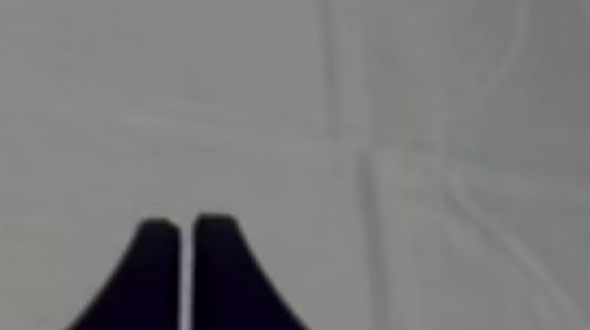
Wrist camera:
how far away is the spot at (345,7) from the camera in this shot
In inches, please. about 16.4 inches
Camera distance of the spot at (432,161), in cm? about 37.1 centimeters
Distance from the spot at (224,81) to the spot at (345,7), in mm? about 88 millimeters
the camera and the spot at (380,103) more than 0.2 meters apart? yes
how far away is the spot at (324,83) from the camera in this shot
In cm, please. about 38.1 centimeters
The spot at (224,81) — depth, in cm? about 36.3 centimeters
